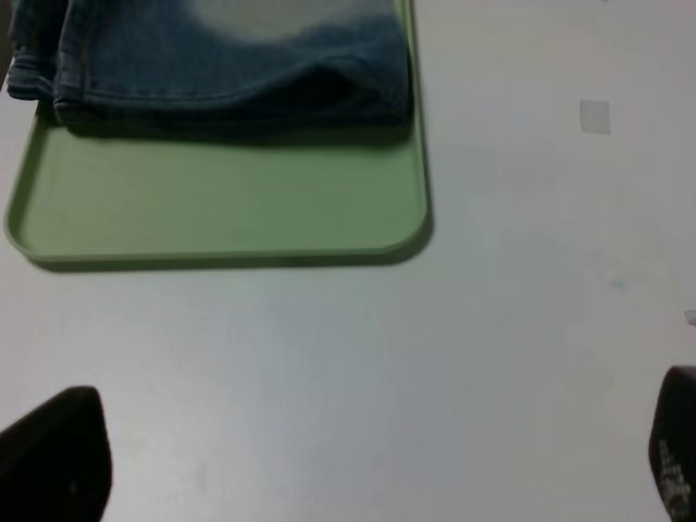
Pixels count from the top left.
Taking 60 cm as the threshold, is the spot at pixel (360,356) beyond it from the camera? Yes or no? no
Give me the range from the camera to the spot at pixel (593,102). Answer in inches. 17.3 in
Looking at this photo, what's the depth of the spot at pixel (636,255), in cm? 37.5 cm
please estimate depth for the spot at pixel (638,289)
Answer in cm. 36.4 cm
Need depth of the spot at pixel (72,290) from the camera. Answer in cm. 38.9 cm
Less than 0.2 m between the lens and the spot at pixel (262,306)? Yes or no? no
